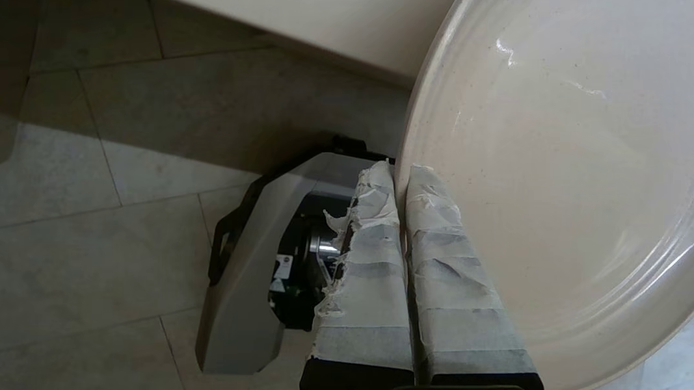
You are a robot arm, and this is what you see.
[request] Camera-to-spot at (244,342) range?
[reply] 1.005 meters
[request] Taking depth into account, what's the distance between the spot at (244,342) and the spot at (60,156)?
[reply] 0.606 meters
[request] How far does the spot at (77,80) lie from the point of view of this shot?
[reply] 0.953 meters
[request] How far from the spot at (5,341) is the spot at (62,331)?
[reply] 0.131 meters
